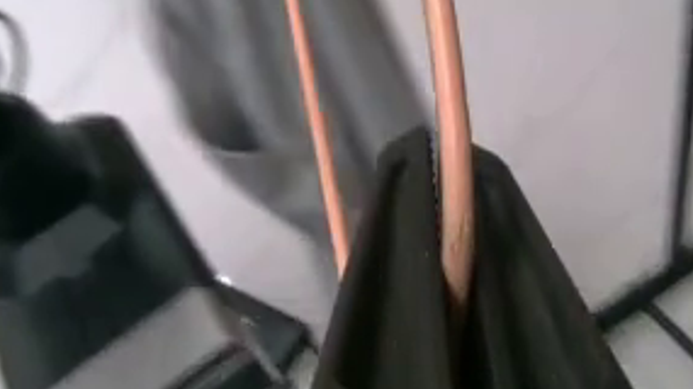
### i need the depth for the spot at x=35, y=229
558mm

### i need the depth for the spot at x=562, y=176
1419mm

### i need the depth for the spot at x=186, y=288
519mm

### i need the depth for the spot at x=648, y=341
1187mm

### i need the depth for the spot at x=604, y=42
1584mm

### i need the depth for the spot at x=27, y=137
538mm

